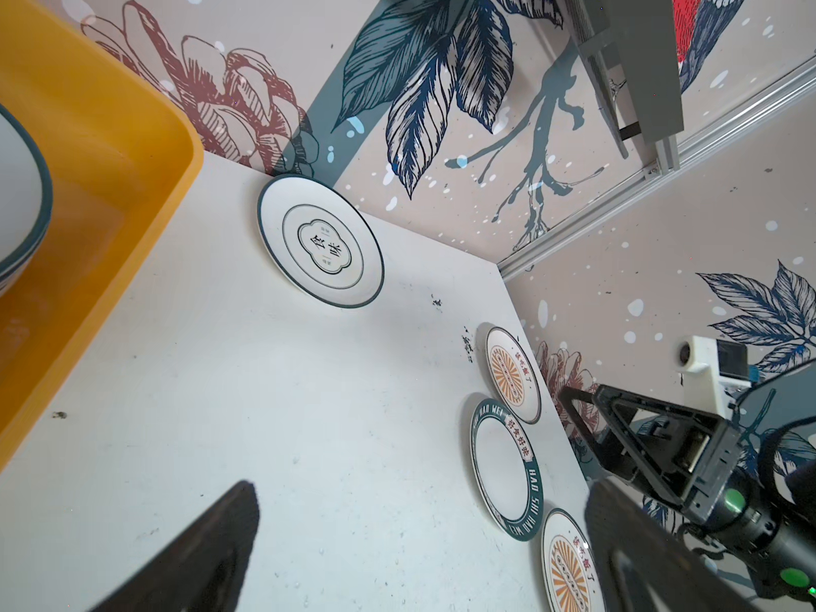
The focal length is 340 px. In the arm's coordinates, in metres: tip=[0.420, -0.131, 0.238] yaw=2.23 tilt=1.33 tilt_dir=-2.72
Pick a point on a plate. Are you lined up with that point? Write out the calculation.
Plate: pixel (319, 238)
Going straight down, the gripper lands at: (158, 584)
Error right in the image ≈ 0.027 m
Error up in the image ≈ 0.330 m
Image right, in the arm's axes = (cos(yaw), sin(yaw)) = (cos(2.23), sin(2.23)) = (-0.612, 0.790)
Image up, in the arm's axes = (-sin(yaw), cos(yaw)) = (-0.790, -0.612)
Move = error right × image right + error up × image up = 0.027 × (-0.612, 0.790) + 0.330 × (-0.790, -0.612) = (-0.277, -0.181) m
New position = tip + move = (0.420, -0.131) + (-0.277, -0.181) = (0.143, -0.312) m
Length of the move = √((-0.277)² + (-0.181)²) = 0.331 m
Lined up (within 0.02 m)? 0.331 ≥ 0.02, so no
